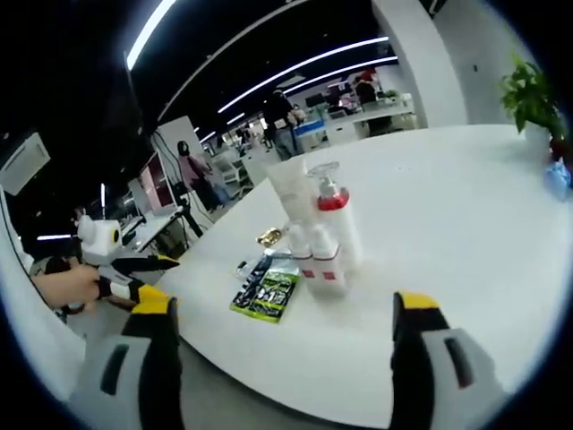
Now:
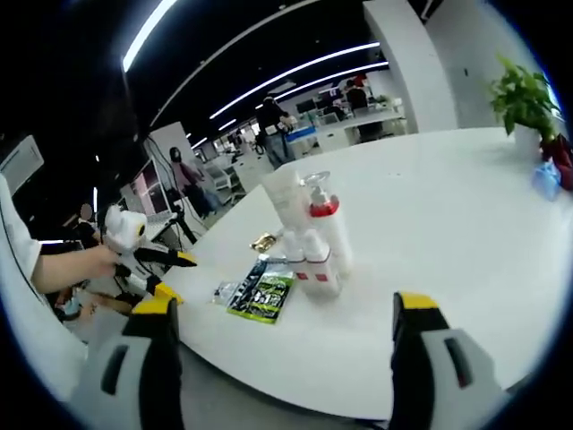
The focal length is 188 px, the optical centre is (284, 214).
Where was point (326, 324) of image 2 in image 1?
[332, 325]
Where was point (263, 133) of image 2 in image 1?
[272, 127]
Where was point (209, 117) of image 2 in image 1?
[217, 111]
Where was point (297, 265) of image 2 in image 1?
[303, 262]
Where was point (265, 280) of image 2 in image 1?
[270, 277]
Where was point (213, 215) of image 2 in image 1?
[221, 209]
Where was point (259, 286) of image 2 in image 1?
[263, 282]
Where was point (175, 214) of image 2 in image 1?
[180, 208]
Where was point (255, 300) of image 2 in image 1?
[259, 297]
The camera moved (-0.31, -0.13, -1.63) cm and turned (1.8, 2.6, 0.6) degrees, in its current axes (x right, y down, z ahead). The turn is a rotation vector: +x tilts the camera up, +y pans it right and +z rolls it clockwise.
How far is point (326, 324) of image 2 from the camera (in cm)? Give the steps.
Match in image 1: (332, 325)
Lens distortion: too large to triangulate
Estimated depth ~ 22.0 cm
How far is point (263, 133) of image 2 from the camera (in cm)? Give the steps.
Match in image 1: (272, 127)
Lens distortion: too large to triangulate
Estimated depth ~ 240.9 cm
